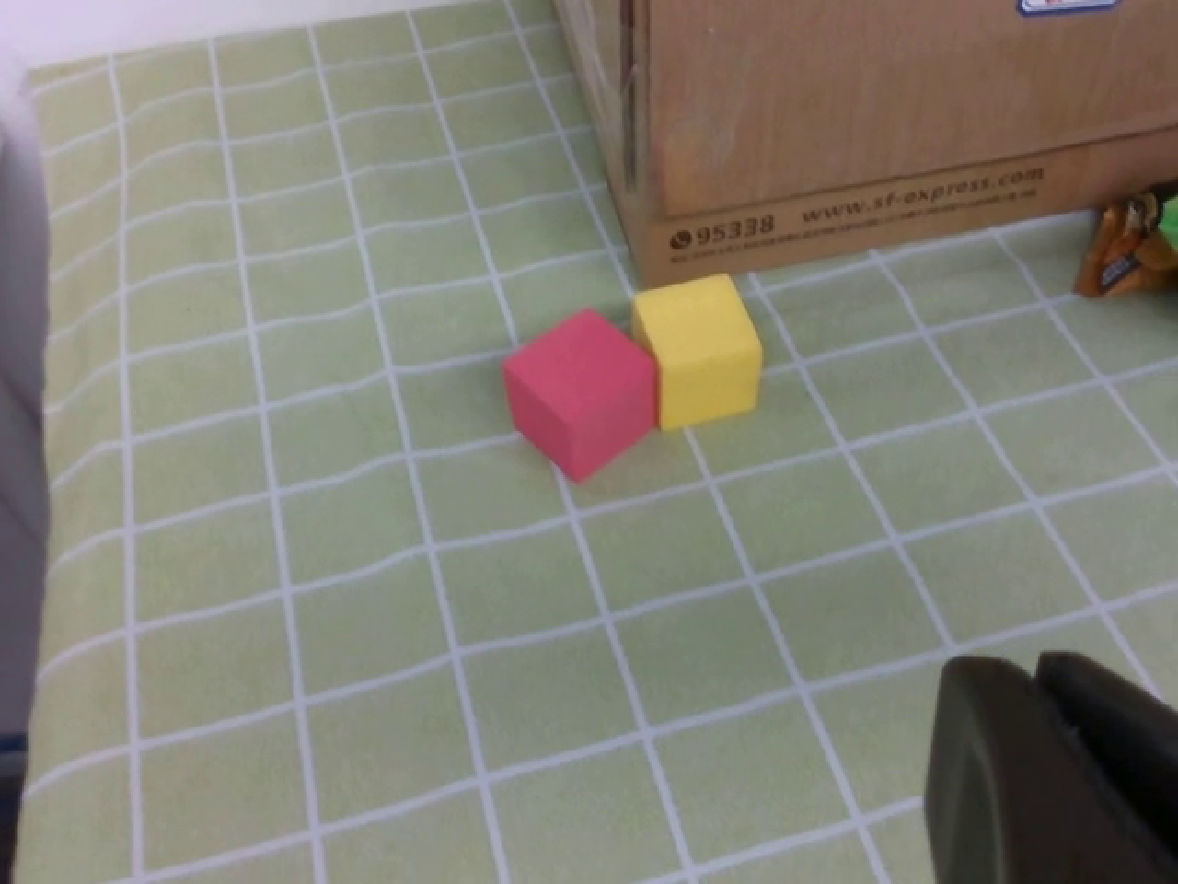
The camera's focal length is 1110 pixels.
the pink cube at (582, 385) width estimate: 5.4 cm.
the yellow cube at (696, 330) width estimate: 3.7 cm.
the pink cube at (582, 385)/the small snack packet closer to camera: The pink cube.
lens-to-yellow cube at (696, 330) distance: 39.3 cm.
